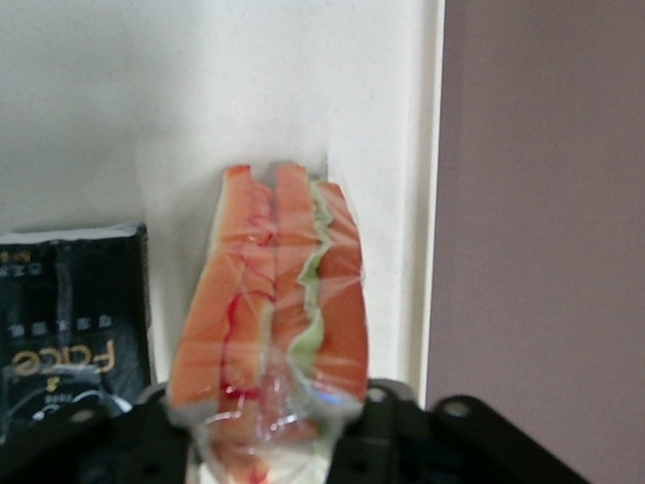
Operator: Does the black carton located at 66,325 appear on the left or right relative to the tool tip?
Robot: left
Operator: Along the gripper frame's vertical axis, how far is the black carton located at 66,325 from where the gripper points (cm)? Count up as positive.
Robot: 0.8
Operator: What's the distance between the gripper's fingertips and the sandwich located at 275,277 (cm)?
Robot: 3.8
Operator: how far to the tray located at 167,47 from the fingertips
Use cm.
Robot: 12.4
